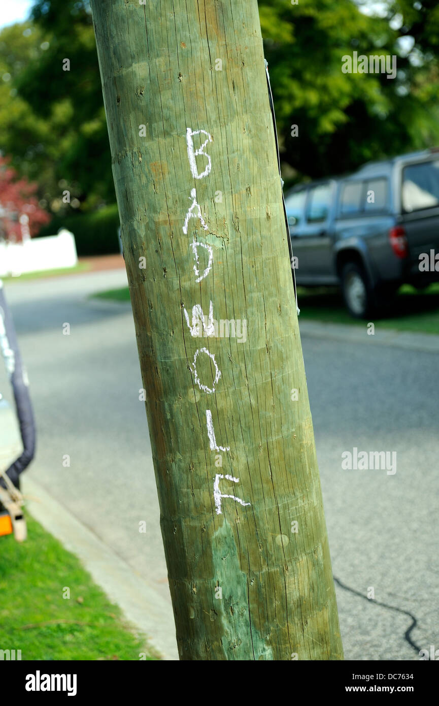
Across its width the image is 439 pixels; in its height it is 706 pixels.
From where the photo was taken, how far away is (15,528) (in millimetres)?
3791

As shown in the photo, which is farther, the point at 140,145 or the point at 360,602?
the point at 360,602

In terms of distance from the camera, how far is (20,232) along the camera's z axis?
52.2 m

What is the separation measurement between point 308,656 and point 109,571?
105 inches

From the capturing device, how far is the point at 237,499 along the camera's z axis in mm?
1946

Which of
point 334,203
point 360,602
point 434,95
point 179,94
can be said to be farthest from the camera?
point 434,95

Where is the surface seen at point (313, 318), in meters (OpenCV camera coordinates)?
(1.48, -0.54, 12.01)

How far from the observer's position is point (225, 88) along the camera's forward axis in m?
1.83

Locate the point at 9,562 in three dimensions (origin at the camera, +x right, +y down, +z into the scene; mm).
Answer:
(-1265, 1258, 4609)

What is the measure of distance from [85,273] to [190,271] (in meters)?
33.8

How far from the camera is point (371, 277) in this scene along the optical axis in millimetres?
10508

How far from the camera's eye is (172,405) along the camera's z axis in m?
1.95

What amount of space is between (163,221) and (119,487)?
4.41 meters

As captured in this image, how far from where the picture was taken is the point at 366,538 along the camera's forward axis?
4.52m

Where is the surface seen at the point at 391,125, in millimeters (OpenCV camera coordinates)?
(3390, -4498, 15125)

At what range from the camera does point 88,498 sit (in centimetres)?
595

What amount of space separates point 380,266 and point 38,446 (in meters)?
5.32

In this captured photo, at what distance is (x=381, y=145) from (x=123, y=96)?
14.6 m

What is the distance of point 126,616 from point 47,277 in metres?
33.3

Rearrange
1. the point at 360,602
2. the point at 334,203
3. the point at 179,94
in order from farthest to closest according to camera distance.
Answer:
the point at 334,203 → the point at 360,602 → the point at 179,94

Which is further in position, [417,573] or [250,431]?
[417,573]

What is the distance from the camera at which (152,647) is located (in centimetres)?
355

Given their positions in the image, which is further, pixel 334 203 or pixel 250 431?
pixel 334 203
